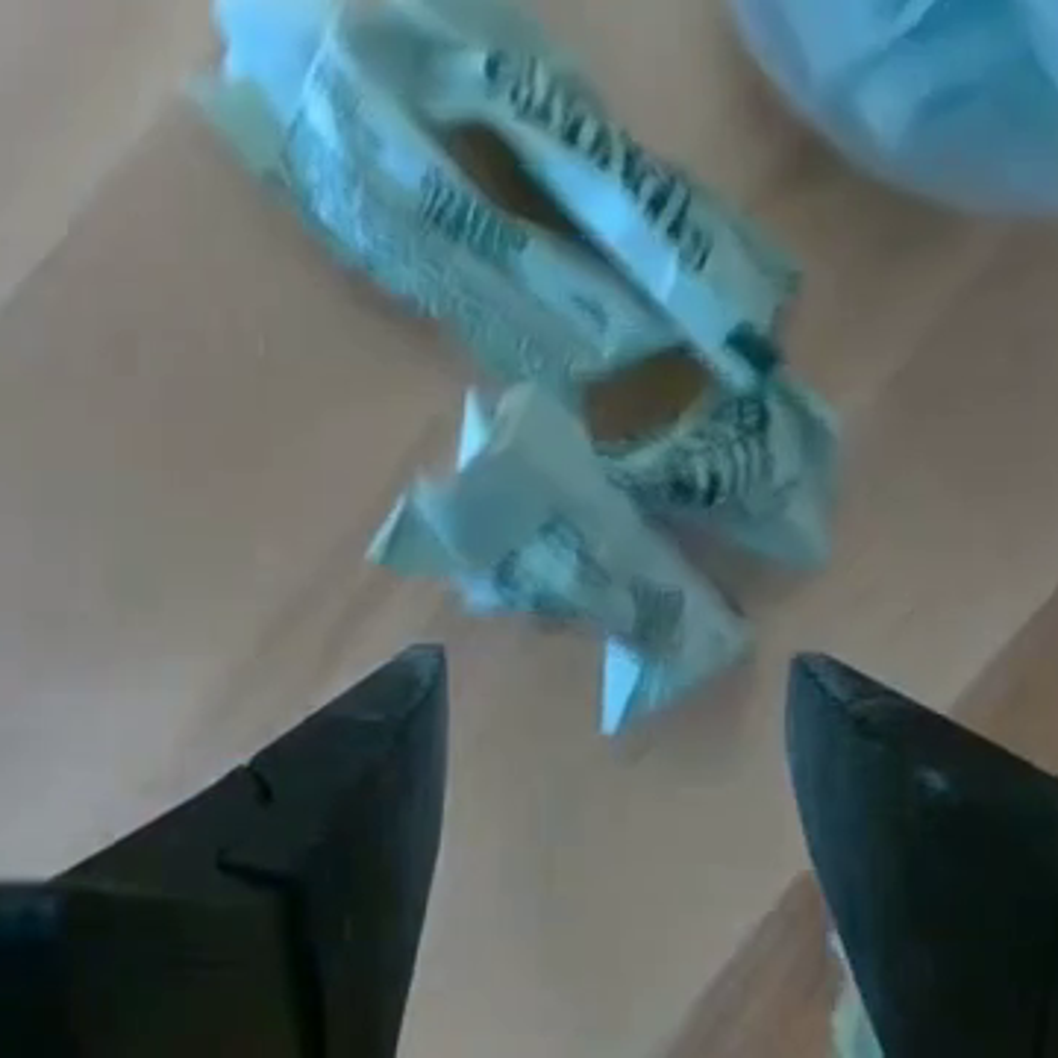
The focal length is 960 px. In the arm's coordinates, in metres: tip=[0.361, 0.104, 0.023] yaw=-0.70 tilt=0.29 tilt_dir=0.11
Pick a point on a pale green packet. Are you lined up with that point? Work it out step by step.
Pale green packet: pixel (521, 527)
Spot straight below the gripper: (599, 670)
Error right in the picture ≈ -0.014 m
Error up in the picture ≈ 0.022 m
Picture right, in the arm's axes = (cos(yaw), sin(yaw)) = (cos(-0.70), sin(-0.70)) = (0.765, -0.644)
Picture up, in the arm's axes = (-sin(yaw), cos(yaw)) = (0.644, 0.765)
Move = error right × picture right + error up × picture up = -0.014 × (0.765, -0.644) + 0.022 × (0.644, 0.765) = (0.003, 0.026) m
Target = tip + move = (0.361, 0.104) + (0.003, 0.026) = (0.364, 0.130) m
Distance to move = √(0.003² + 0.026²) = 0.026 m
Lined up (within 0.02 m)? 0.026 ≥ 0.02, so no
